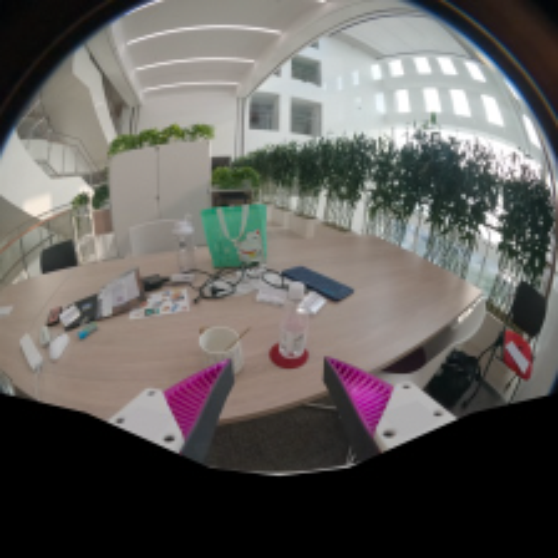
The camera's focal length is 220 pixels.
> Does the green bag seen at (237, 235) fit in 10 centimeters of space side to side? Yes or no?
no
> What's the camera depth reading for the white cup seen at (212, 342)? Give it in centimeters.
about 44.0 centimeters
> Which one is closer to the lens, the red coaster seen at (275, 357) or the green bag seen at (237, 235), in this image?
the red coaster
